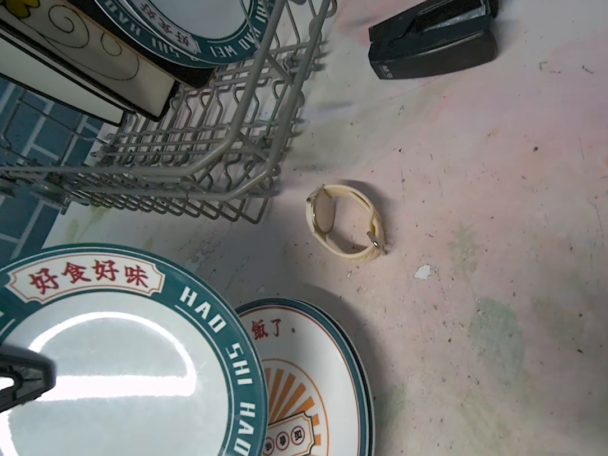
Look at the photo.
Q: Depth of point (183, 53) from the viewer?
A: approx. 0.439 m
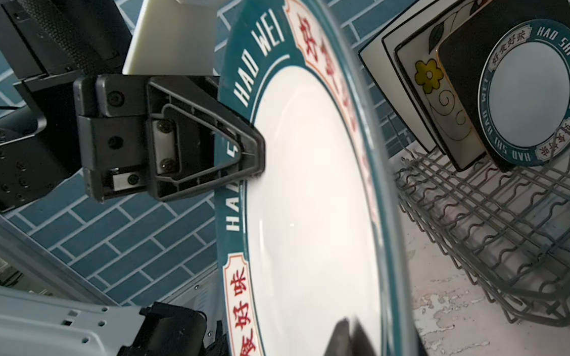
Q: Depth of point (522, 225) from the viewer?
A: approx. 0.372 m
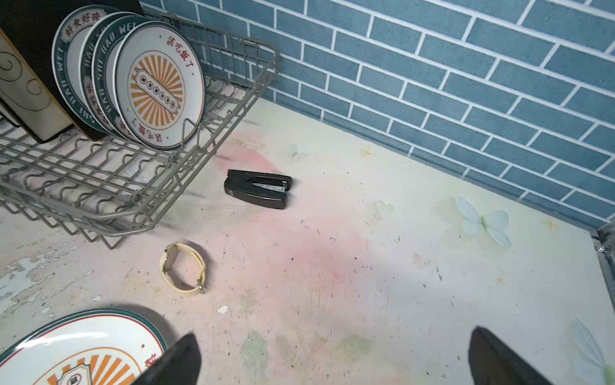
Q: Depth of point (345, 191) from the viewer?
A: approx. 0.494 m
